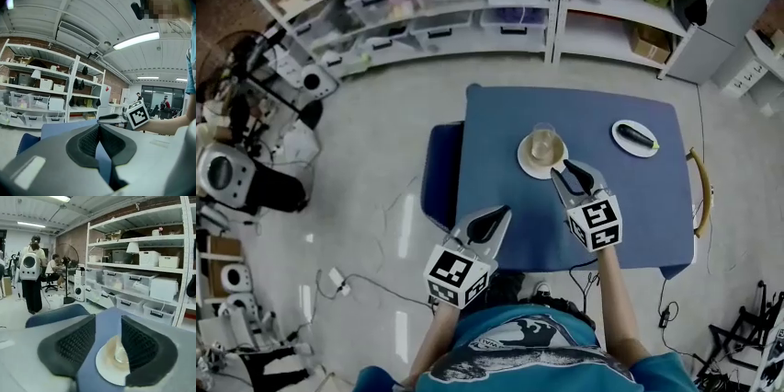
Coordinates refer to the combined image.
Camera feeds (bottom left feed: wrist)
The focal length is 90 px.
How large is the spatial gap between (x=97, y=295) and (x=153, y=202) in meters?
2.346

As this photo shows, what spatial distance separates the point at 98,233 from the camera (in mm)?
2486

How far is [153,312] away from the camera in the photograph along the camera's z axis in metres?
1.152

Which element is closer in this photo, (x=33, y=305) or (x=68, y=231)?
(x=33, y=305)

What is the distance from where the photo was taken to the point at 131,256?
1425 mm

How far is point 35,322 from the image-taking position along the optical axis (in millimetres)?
380

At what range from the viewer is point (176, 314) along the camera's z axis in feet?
3.273

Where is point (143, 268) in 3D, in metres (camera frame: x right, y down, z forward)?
(0.648, -0.349, 1.226)

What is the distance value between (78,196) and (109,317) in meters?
3.007

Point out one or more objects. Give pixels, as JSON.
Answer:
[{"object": "saucer", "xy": [107, 361]}]

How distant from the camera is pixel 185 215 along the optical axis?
1.877ft

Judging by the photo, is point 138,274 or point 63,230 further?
point 63,230

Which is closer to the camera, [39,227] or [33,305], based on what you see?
[33,305]

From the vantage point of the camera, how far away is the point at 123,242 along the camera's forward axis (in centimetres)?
132.5

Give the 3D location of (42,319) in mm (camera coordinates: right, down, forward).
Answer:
(-240, 120, 401)

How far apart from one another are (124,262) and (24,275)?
1.709 meters

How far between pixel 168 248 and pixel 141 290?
1001 mm

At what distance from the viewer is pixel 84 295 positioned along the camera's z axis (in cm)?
242.7
